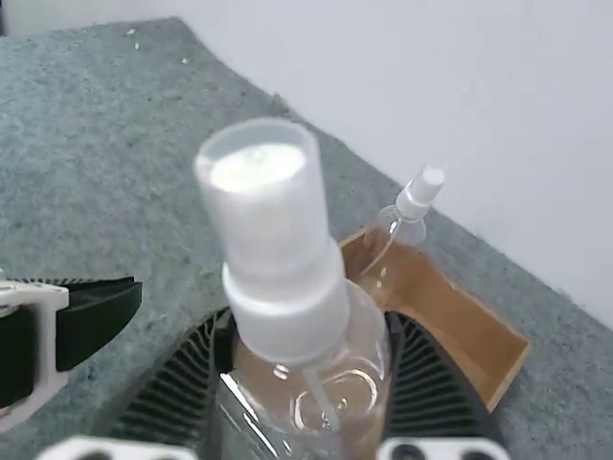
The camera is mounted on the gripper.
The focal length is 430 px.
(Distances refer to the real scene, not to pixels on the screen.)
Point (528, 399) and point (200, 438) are 334 mm apart.
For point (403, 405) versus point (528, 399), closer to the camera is point (403, 405).
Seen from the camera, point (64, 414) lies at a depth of 256 mm.
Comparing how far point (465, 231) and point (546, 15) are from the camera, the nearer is point (546, 15).
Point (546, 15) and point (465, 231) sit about 214 mm from each other.
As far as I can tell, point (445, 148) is 476 mm from the camera.
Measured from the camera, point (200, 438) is 85 mm away.
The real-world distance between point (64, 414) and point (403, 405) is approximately 246 mm.
